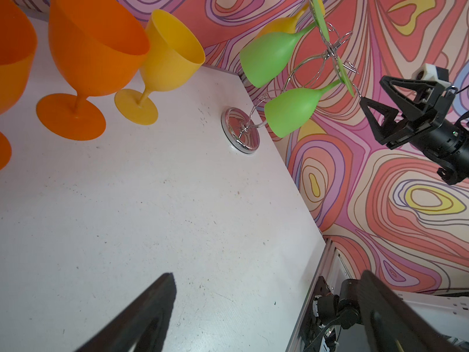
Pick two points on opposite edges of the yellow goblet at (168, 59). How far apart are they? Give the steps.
Physical size ≈ 18.5 cm
Edges: (139, 123), (184, 24)
Apparent size = √((184 - 139)² + (123 - 24)²) = 109 px
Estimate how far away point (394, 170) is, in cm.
64.7
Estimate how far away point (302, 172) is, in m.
0.809
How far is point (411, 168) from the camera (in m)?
0.624
